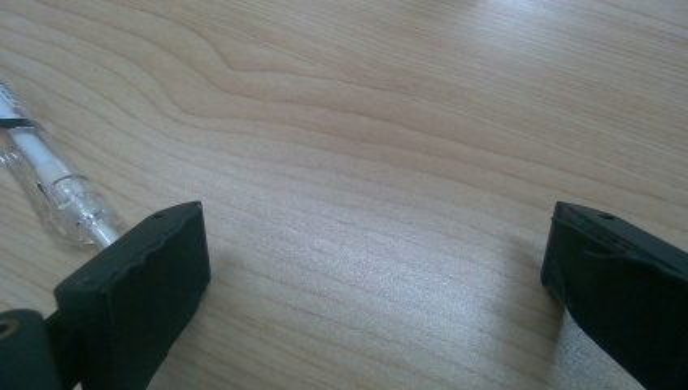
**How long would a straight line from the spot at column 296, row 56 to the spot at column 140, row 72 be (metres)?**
0.059 m.

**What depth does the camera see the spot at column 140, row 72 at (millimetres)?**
133 mm.

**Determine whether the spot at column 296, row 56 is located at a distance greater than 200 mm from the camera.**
No.

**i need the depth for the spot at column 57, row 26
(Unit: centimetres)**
14.5 cm.

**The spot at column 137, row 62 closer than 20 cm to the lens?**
Yes.

